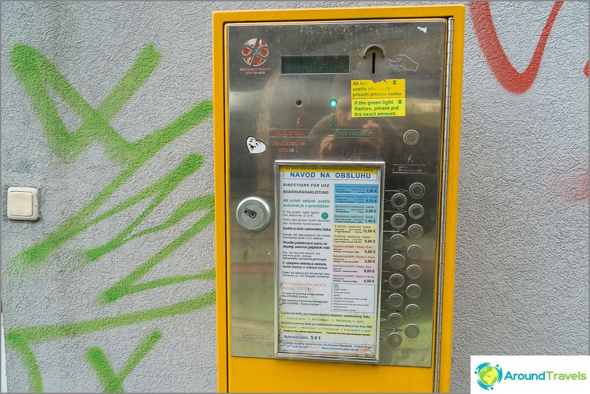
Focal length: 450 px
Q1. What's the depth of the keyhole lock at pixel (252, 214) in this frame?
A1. ~743mm.

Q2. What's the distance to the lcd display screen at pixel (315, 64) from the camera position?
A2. ~718mm.

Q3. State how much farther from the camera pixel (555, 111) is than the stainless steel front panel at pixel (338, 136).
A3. ~241mm.

